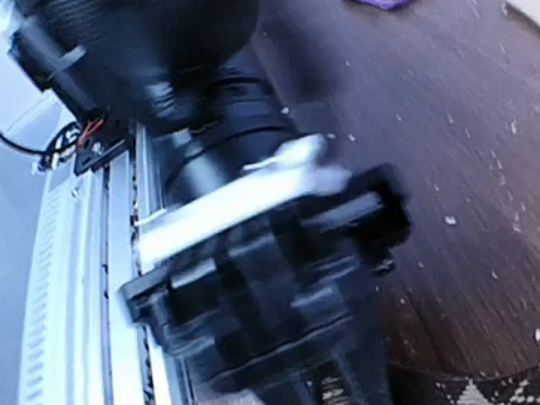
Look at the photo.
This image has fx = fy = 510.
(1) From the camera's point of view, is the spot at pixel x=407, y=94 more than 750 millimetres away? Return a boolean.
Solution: False
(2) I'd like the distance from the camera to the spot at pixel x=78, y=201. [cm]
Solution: 43.8 centimetres
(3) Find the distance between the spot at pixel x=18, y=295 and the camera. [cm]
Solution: 38.9 centimetres
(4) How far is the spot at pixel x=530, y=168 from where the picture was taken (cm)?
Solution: 23.4 centimetres
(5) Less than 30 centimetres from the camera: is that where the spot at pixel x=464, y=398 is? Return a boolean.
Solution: True
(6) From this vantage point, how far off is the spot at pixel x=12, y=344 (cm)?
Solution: 34.8 centimetres
